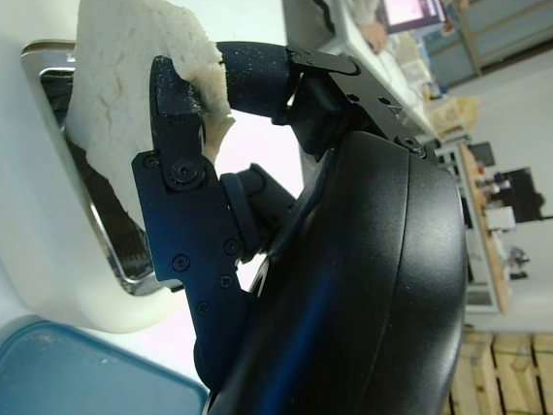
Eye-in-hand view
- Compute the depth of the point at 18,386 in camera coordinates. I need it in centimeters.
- The point at 18,386 has a depth from the camera of 23.8 centimeters.
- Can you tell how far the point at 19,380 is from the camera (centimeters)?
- Along the camera's viewing axis, the point at 19,380 is 23.9 centimeters out.
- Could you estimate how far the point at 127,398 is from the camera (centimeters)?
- The point at 127,398 sits 30.0 centimeters from the camera.
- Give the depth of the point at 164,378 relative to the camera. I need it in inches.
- In camera coordinates, the point at 164,378 has a depth of 13.0 inches.
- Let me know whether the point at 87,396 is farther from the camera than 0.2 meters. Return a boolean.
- True
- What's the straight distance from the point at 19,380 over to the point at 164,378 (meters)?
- Taking depth into account, the point at 19,380 and the point at 164,378 are 0.140 meters apart.
